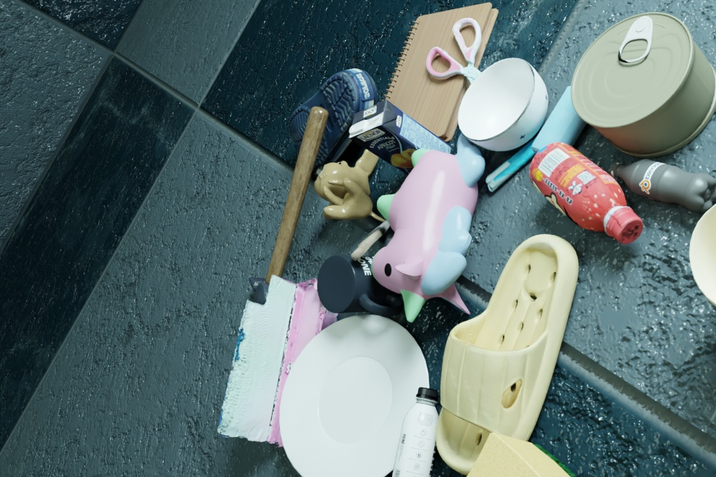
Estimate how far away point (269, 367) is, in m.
0.839
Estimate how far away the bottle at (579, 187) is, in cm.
67.4
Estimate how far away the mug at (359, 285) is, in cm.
83.1
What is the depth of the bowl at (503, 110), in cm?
80.0
